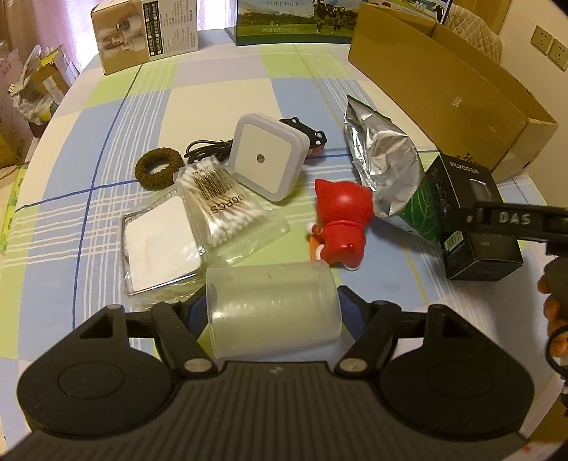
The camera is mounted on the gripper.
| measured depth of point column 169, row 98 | 309 millimetres |
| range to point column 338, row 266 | 207 millimetres |
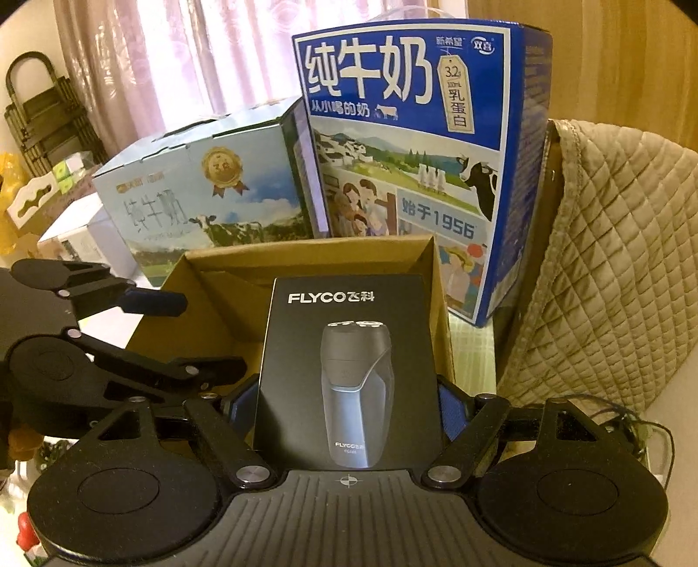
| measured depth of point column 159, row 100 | 1094 millimetres |
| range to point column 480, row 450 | 65 millimetres |
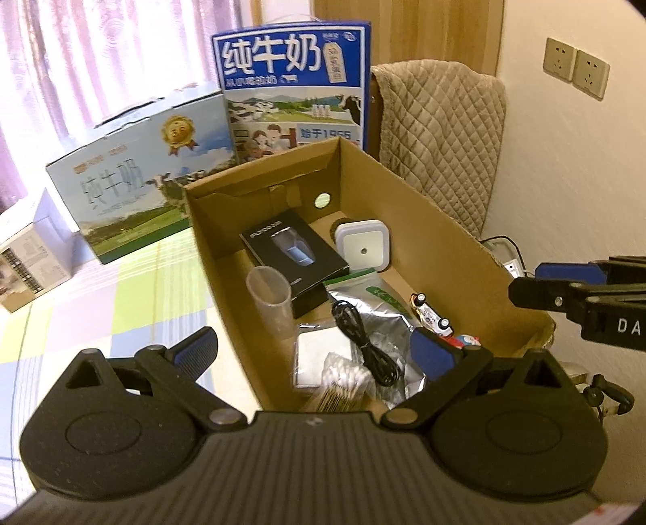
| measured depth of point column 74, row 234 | 467 millimetres |
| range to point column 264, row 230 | 380 millimetres |
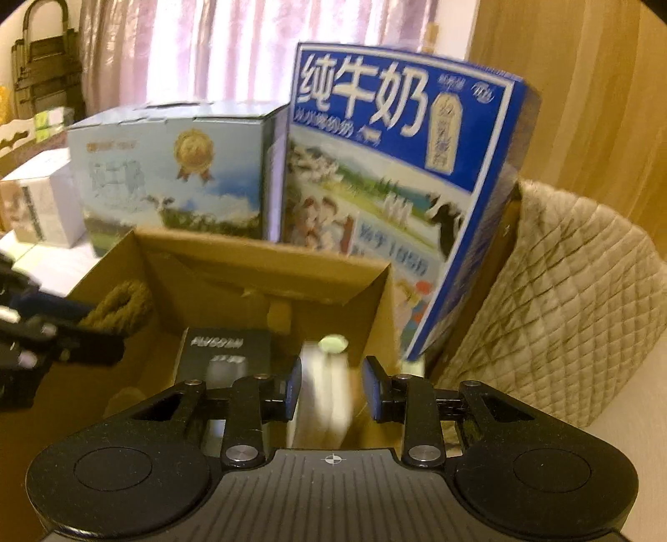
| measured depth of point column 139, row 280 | 234 millimetres |
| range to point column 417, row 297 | 274 millimetres |
